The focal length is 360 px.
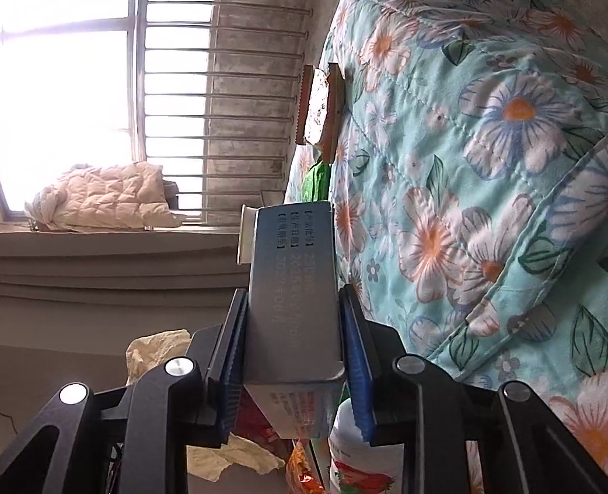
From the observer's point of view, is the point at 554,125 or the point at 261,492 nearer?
the point at 554,125

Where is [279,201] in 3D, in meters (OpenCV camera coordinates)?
(-0.179, -0.325, 2.576)

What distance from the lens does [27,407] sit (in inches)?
55.69

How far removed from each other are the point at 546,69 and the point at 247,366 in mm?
200

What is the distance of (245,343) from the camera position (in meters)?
0.109

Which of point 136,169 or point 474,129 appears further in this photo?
point 136,169

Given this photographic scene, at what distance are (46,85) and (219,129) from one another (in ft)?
4.444

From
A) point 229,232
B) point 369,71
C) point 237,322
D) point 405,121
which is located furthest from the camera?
point 229,232

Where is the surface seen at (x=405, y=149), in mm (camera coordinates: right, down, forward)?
(67, -62, 221)

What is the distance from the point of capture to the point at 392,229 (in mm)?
243

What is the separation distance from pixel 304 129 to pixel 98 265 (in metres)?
1.311

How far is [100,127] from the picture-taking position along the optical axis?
2186mm

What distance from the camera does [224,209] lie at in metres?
2.755

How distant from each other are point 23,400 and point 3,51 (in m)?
2.297

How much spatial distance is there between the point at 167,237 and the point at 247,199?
4.717 feet

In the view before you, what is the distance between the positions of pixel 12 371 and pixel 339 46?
6.244 ft

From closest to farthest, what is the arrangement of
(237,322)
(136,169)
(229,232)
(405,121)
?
(237,322) → (405,121) → (229,232) → (136,169)

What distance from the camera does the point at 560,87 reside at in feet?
0.439

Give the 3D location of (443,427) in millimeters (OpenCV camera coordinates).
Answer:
(29, 39, 65)

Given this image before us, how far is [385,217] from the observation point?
0.253m

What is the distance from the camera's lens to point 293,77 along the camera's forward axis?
2.164 meters

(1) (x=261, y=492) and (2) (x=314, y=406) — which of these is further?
(1) (x=261, y=492)

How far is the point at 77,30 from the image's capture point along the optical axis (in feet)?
5.541
